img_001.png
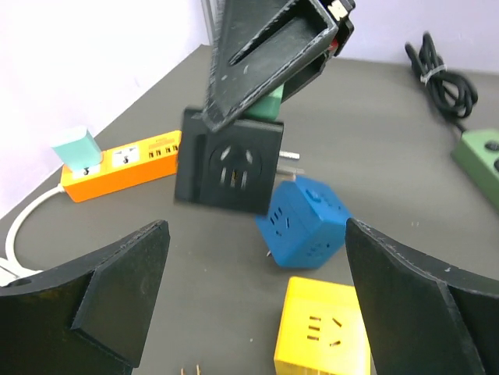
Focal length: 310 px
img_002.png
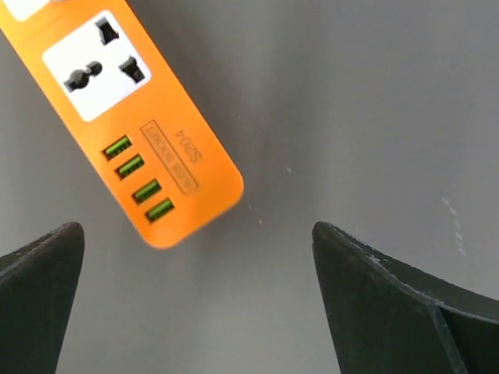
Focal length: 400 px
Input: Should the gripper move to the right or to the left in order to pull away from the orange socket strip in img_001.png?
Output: right
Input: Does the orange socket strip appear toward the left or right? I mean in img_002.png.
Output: left
